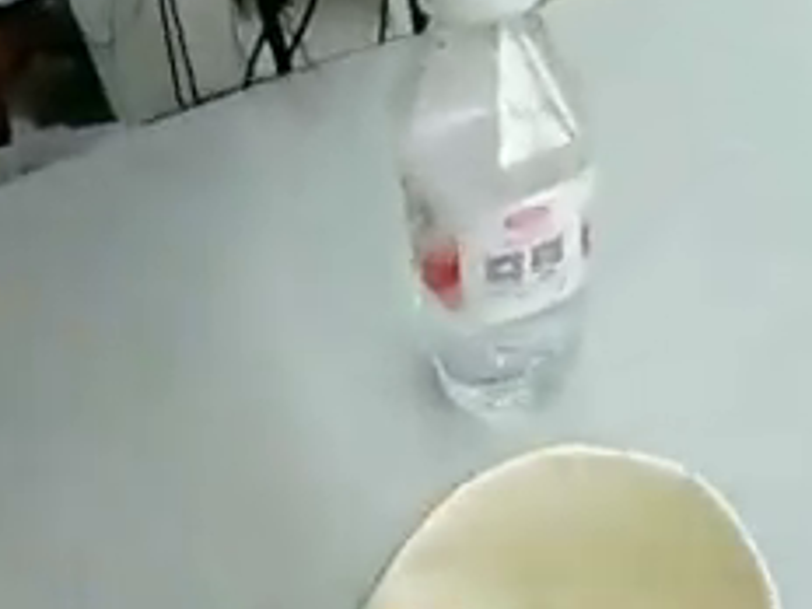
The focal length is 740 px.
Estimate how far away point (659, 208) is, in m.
0.33
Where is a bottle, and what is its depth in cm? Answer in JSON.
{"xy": [491, 148], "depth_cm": 18.6}
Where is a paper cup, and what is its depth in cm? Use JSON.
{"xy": [610, 568], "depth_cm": 10.8}
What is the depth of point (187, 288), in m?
0.36
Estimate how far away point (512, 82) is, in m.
0.18
